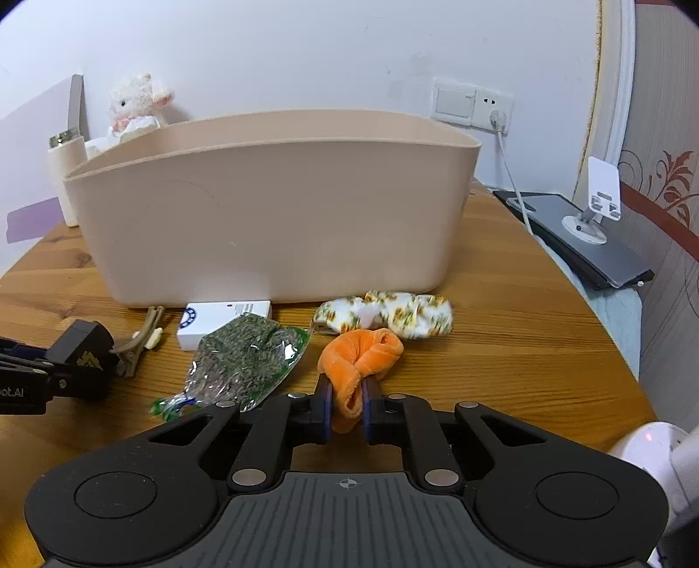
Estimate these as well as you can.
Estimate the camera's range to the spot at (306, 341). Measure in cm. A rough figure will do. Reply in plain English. Roughly 17 cm.
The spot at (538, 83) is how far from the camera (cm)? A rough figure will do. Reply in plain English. 47 cm.
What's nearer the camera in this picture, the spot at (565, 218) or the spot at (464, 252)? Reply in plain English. Should be the spot at (464, 252).
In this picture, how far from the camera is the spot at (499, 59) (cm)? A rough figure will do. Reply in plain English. The depth is 45 cm.
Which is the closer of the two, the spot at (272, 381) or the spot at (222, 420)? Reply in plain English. Going with the spot at (222, 420).
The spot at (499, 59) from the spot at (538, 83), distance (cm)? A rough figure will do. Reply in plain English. Best guess: 10 cm.
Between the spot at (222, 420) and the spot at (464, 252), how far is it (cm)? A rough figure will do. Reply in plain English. About 28 cm apart.
